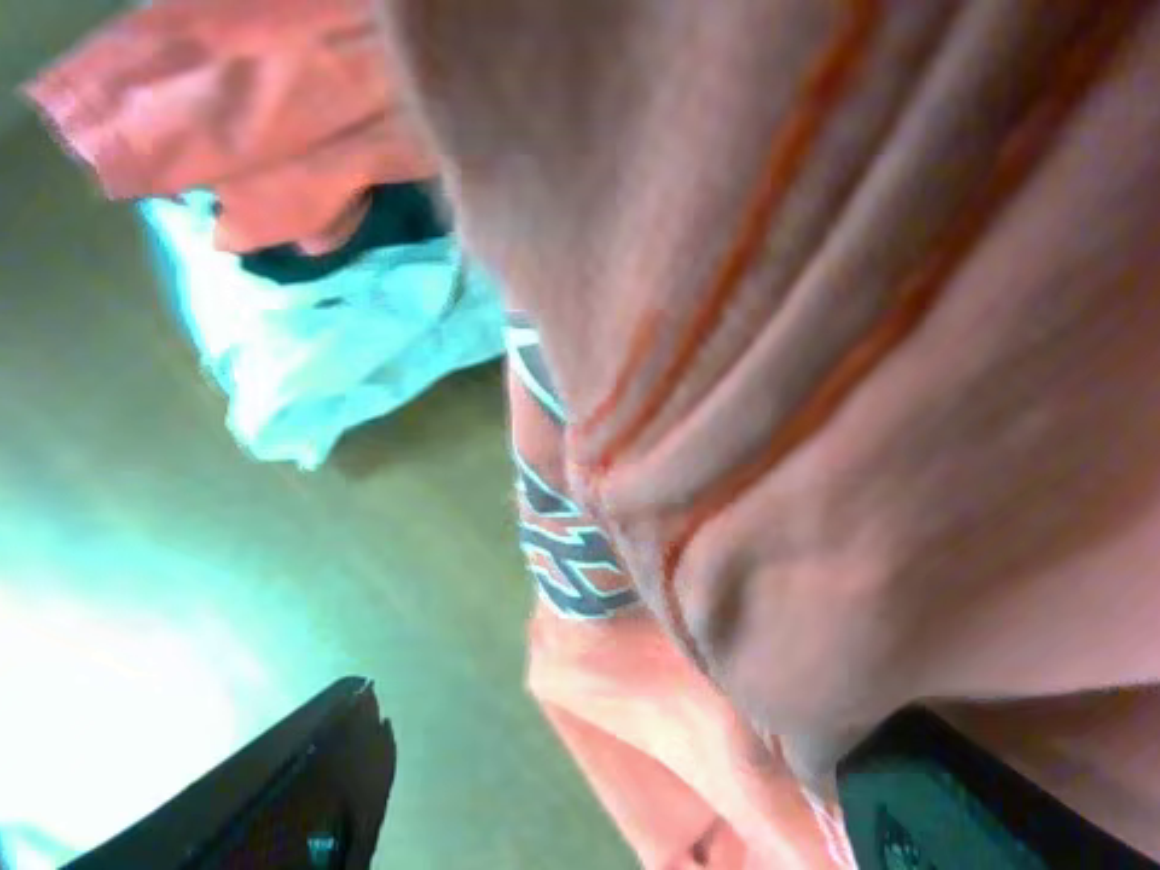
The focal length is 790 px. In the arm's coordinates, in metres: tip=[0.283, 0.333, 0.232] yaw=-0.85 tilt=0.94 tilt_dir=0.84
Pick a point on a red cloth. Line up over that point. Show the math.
Red cloth: pixel (225, 95)
Spot straight below the gripper: (709, 821)
Gap right in the picture ≈ -0.187 m
Gap up in the picture ≈ 0.275 m
Picture right, in the arm's axes = (cos(yaw), sin(yaw)) = (cos(-0.85), sin(-0.85)) = (0.660, -0.751)
Picture up, in the arm's axes = (-sin(yaw), cos(yaw)) = (0.751, 0.660)
Move = gap right × picture right + gap up × picture up = -0.187 × (0.660, -0.751) + 0.275 × (0.751, 0.660) = (0.083, 0.322) m
Goal = tip + move = (0.283, 0.333) + (0.083, 0.322) = (0.366, 0.655) m
Length of the move = √(0.083² + 0.322²) = 0.333 m
Lined up already (within 0.02 m)? 0.333 ≥ 0.02, so no
